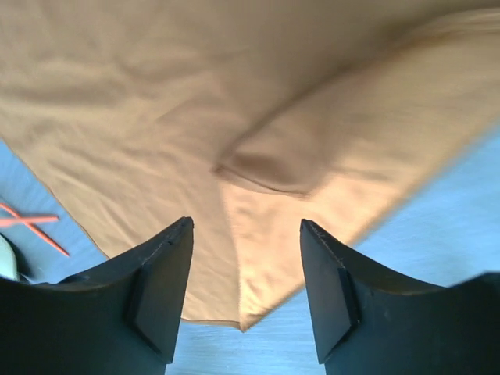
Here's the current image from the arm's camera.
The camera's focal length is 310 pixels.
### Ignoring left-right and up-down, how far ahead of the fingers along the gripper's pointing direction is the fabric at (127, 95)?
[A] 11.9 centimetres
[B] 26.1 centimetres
[A]

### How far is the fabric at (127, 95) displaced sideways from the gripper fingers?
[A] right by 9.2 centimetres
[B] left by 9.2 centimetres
[B]

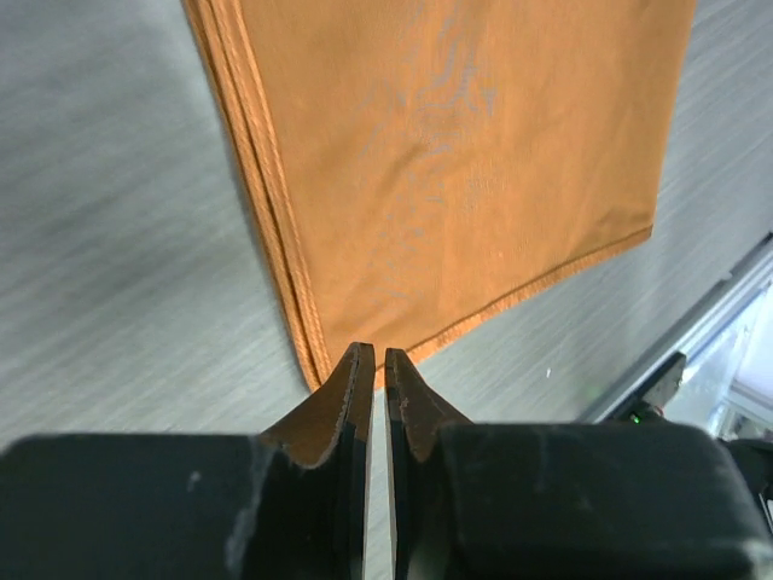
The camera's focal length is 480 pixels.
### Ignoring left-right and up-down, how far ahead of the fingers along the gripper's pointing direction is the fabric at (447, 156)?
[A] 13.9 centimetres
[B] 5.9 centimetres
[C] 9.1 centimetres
[C]

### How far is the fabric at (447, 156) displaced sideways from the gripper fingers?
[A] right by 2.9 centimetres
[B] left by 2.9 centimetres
[A]

